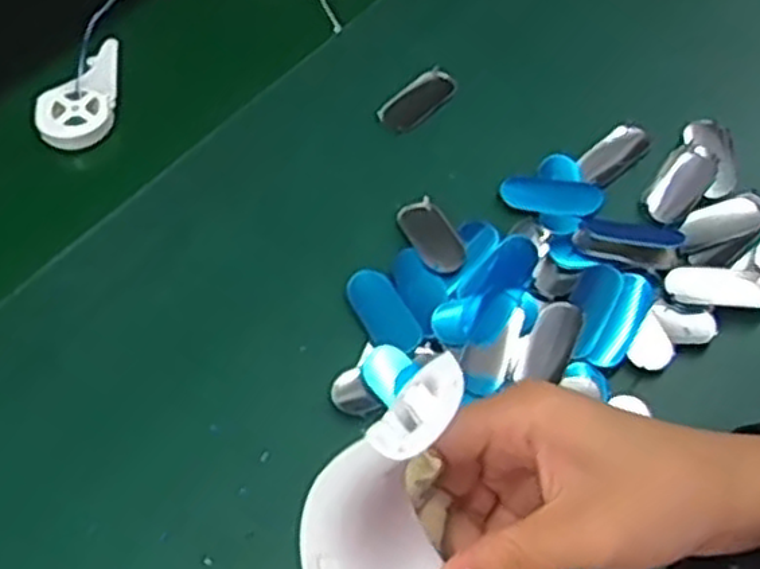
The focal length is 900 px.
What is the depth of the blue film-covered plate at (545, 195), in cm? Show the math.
Edges: (498, 191), (603, 202)
True size ≈ 6.3 cm
Size in the image = √((603 - 498)² + (202 - 191)²) = 106 px
Distance = focal length × true size / size in the image = 900 × 6.3 / 106 = 53.5 cm
